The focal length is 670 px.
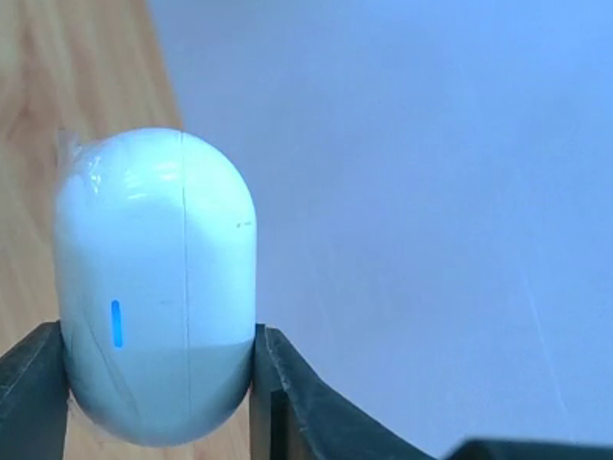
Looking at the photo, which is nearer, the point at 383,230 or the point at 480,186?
the point at 480,186

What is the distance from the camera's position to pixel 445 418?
0.483 m

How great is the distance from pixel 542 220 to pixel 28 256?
0.324 m

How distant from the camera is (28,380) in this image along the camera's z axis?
104 mm

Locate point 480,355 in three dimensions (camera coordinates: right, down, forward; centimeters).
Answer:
(11.2, 8.3, 46.3)

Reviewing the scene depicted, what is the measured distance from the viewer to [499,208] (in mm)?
445

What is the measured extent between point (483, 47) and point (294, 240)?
0.190 metres

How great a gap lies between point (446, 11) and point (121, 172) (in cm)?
37.2

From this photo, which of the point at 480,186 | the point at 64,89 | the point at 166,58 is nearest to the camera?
the point at 480,186

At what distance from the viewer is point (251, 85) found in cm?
53.1

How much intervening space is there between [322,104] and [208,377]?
39.3cm

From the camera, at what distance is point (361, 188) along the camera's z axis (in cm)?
49.3

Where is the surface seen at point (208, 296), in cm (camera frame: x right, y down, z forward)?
(-1.8, 1.2, 12.1)

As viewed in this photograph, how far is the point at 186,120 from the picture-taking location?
57.0cm

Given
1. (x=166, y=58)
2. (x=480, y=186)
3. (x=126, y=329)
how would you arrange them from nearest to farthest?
(x=126, y=329) < (x=480, y=186) < (x=166, y=58)

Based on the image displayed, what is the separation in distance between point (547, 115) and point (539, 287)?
0.103m

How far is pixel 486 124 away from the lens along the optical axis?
17.37 inches

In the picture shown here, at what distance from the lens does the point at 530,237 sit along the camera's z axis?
0.436 meters

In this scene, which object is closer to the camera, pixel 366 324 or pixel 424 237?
pixel 424 237

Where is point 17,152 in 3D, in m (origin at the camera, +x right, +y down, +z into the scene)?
(-0.197, -0.054, 0.431)

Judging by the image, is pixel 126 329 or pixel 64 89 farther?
pixel 64 89

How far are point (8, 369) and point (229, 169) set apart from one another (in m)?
0.054

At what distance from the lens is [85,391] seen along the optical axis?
0.126 m
